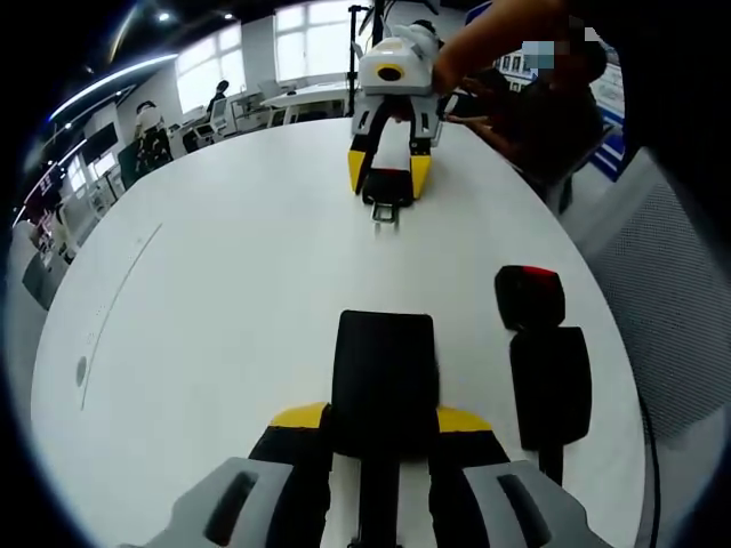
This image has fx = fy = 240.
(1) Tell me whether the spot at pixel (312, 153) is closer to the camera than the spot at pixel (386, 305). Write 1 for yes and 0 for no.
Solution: 0
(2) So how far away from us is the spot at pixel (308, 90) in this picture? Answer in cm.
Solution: About 133 centimetres.
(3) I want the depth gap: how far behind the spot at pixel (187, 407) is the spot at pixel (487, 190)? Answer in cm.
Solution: About 16 centimetres.
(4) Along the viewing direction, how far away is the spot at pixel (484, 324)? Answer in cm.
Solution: About 16 centimetres.
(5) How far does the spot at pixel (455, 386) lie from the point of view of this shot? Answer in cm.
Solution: About 13 centimetres.
